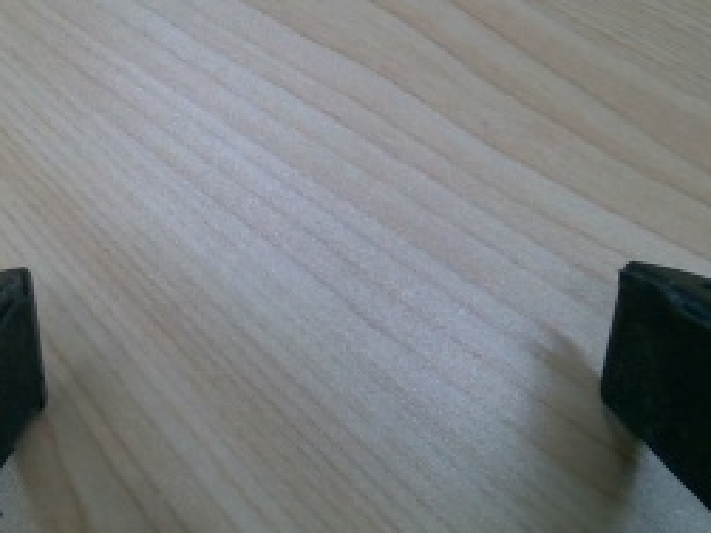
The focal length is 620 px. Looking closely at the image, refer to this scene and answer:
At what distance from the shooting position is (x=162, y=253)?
0.106 meters

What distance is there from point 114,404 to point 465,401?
0.183ft

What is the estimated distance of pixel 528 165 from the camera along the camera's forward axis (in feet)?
0.408

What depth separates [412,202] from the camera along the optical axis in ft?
0.385

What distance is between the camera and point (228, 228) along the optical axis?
11.0 cm

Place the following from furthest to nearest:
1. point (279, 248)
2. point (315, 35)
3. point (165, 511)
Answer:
point (315, 35) > point (279, 248) > point (165, 511)

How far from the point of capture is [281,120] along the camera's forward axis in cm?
12.2

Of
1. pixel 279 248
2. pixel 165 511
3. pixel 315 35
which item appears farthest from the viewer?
pixel 315 35

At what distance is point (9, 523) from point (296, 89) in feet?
0.305

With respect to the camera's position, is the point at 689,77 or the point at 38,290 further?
the point at 689,77

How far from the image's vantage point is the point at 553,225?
0.119 meters

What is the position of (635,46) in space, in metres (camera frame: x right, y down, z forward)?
(0.060, -0.048, 0.142)

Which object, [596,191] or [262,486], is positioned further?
[596,191]

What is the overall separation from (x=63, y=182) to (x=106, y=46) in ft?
0.115

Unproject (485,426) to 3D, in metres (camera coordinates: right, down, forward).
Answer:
(0.020, 0.025, 0.101)

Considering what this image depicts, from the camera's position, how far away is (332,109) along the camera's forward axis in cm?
12.5

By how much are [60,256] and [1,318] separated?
3.8 cm

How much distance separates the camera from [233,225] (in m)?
0.110

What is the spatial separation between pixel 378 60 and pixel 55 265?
0.255ft

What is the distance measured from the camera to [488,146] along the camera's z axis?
125 millimetres

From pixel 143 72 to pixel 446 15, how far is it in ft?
0.224

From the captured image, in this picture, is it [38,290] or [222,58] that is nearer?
[38,290]

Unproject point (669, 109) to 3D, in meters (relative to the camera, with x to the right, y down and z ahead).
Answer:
(0.064, -0.032, 0.135)
